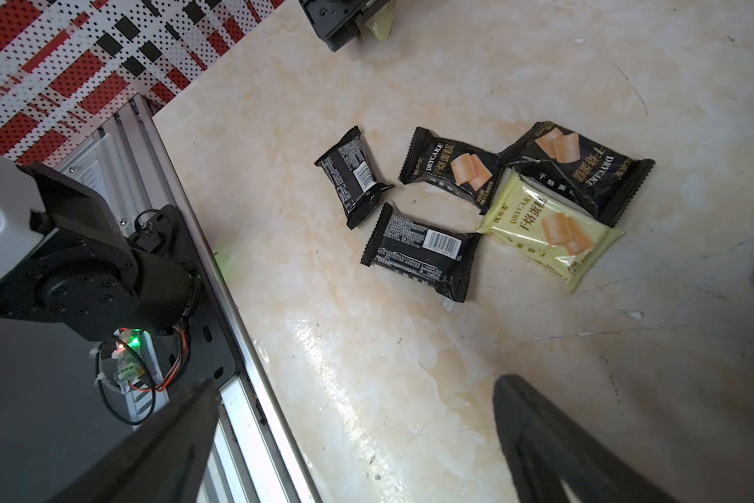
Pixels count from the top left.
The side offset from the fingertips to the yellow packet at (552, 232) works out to 6 in to the right.
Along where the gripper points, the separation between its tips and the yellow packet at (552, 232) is 5 in.
